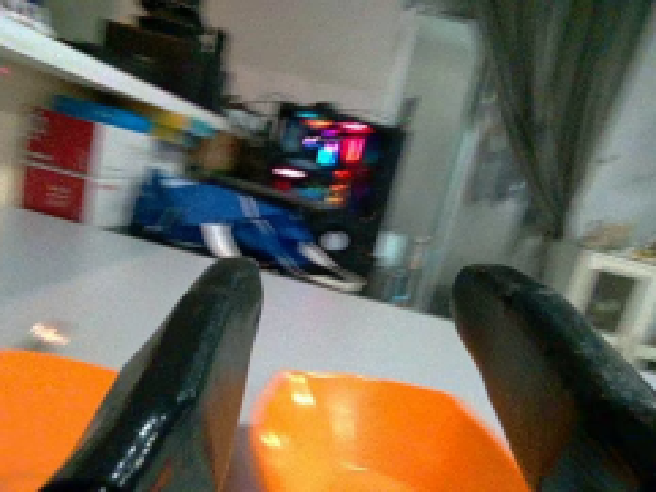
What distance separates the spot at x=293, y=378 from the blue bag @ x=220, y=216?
Approximately 61.7 cm.
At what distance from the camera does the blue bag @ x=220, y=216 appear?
Approximately 87.2 cm.
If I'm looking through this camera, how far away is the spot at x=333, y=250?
Approximately 105.2 cm.
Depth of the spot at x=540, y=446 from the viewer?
Approximately 6.9 cm.
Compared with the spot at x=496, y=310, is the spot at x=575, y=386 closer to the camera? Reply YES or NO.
YES.
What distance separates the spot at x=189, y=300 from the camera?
Approximately 7.4 cm.
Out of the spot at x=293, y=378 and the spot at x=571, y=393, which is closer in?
The spot at x=571, y=393.
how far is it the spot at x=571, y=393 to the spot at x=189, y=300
Approximately 6.3 cm.
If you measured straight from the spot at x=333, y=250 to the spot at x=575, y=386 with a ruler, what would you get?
Approximately 99.2 cm.
